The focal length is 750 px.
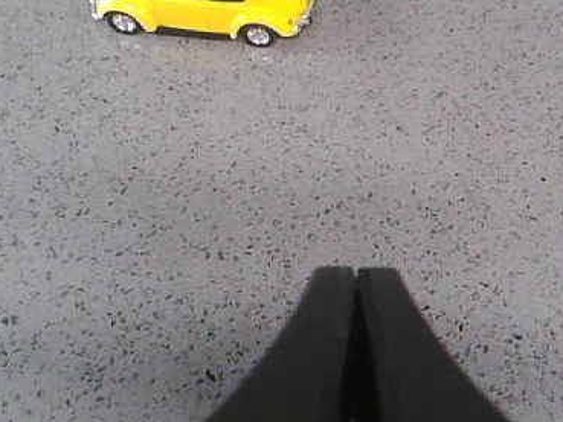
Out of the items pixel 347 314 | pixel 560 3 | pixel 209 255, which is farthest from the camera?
pixel 560 3

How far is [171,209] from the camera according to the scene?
0.334 m

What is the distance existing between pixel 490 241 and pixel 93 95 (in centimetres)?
19.9

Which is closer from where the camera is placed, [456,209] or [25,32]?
[456,209]

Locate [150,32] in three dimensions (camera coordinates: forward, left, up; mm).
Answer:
(388, 67, 92)

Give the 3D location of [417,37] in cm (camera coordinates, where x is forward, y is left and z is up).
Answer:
(37.3, -6.9, 8.9)

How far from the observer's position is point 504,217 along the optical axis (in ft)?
1.043

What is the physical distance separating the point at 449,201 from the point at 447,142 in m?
0.032

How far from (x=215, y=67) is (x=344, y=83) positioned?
0.212ft

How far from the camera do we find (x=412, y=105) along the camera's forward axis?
0.352 meters

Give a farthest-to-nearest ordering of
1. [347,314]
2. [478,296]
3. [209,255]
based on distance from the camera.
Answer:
[209,255] → [478,296] → [347,314]

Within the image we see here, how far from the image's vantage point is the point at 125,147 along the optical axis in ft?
1.158

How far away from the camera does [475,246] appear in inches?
12.29

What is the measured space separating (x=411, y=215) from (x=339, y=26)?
117 mm

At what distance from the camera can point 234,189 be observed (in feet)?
1.102

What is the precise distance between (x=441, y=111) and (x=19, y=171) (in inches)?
7.64

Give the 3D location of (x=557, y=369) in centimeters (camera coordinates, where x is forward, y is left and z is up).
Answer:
(28.4, -10.5, -6.0)

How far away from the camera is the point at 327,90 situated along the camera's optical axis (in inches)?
14.19

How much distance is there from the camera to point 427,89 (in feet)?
1.167

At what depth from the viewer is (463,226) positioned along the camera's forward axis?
31.7 cm

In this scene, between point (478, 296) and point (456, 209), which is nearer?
point (478, 296)

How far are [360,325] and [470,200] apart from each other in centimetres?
23.8

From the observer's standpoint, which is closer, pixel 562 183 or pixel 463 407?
pixel 463 407
